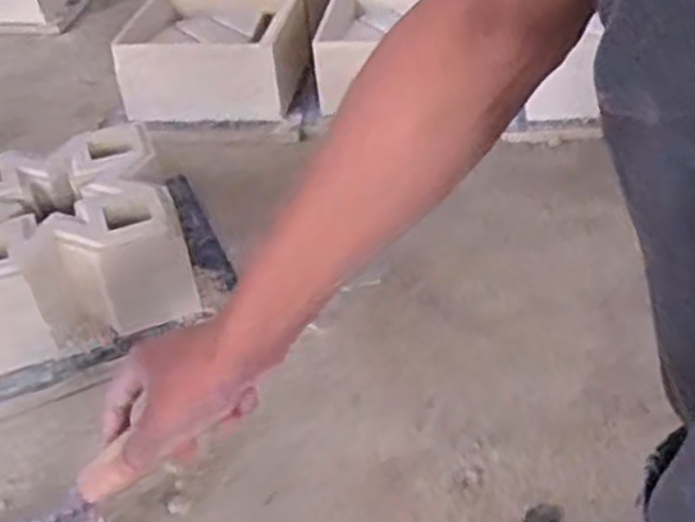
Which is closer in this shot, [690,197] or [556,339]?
[690,197]

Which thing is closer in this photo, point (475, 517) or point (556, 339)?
point (475, 517)

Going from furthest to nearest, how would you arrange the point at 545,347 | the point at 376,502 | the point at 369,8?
the point at 369,8, the point at 545,347, the point at 376,502

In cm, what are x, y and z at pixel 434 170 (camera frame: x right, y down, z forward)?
(4.6, -4.8, 44.8)

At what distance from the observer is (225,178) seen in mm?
1010

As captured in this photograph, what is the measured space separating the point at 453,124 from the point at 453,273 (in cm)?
41.8

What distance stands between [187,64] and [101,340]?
389 millimetres

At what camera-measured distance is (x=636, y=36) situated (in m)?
0.246

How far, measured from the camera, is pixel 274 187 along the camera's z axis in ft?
3.345

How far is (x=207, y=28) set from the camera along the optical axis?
110.8 cm

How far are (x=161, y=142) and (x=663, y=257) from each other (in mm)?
790

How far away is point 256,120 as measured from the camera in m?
1.080

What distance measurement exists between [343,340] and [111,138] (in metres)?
0.320

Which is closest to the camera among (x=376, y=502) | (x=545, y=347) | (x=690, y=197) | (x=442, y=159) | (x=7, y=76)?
(x=690, y=197)

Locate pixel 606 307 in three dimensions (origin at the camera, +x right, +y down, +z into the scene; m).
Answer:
(0.249, 0.045, 0.801)

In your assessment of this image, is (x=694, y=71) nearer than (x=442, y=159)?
Yes

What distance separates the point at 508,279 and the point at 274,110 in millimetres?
418

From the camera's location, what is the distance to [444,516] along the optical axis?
2.111ft

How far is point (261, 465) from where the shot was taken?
2.318ft

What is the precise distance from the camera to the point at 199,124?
3.478ft

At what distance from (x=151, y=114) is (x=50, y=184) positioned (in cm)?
24.2

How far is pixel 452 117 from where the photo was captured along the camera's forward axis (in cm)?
42.4

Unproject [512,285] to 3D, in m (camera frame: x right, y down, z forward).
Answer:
(0.161, 0.025, 0.821)
